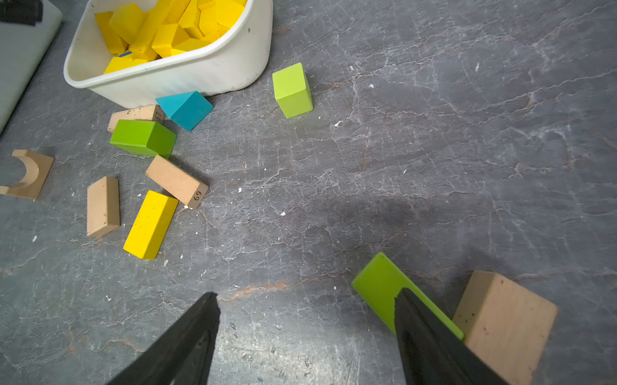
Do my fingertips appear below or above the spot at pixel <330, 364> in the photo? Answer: above
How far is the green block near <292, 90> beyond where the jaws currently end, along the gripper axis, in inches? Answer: 5.8 in
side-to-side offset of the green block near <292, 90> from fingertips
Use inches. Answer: left 0.5 in
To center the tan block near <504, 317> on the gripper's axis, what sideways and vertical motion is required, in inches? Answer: right 4.2 in and down 0.9 in
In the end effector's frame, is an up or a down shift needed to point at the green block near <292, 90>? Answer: up
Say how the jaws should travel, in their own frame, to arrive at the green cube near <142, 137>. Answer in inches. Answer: left 6.9 in, up 1.1 in and forward 6.6 in
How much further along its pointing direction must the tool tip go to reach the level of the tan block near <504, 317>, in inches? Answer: 0.5 in
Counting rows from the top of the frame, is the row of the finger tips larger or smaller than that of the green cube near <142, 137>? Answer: larger
